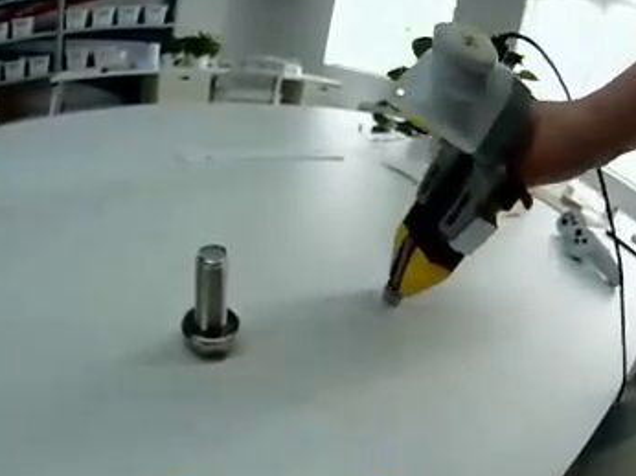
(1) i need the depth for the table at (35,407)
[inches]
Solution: The table at (35,407) sits about 6.4in away.
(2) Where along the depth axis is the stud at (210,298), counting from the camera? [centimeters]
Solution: It's about 21.8cm away.
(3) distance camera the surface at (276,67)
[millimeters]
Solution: Looks like 3268mm.
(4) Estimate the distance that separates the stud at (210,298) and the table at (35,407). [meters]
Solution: About 0.125m.
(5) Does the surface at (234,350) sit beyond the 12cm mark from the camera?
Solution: Yes
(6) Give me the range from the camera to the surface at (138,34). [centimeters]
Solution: 448.2cm or so.
